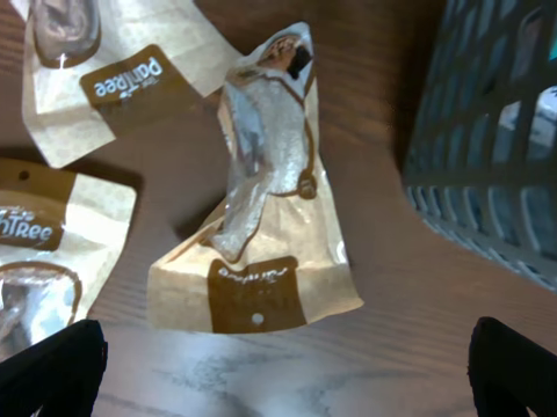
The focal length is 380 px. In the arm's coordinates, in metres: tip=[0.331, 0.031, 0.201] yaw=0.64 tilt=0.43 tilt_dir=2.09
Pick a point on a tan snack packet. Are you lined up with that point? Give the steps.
Tan snack packet: at (254, 278)
Where the gripper would land: (252, 249)
Error right in the image ~ 0.001 m
Error up in the image ~ -0.023 m
Image right, in the arm's axes = (cos(yaw), sin(yaw)) = (cos(0.64), sin(0.64)) = (0.802, 0.597)
Image up, in the arm's axes = (-sin(yaw), cos(yaw)) = (-0.597, 0.802)
Move = error right * image right + error up * image up = 0.001 * (0.802, 0.597) + (-0.023) * (-0.597, 0.802) = (0.015, -0.018) m
New position = tip + move = (0.331, 0.031) + (0.015, -0.018) = (0.346, 0.013) m
Length of the move = sqrt(0.015**2 + (-0.018)**2) = 0.023 m
Lined up (within 0.02 m)? 0.023 >= 0.02, so no
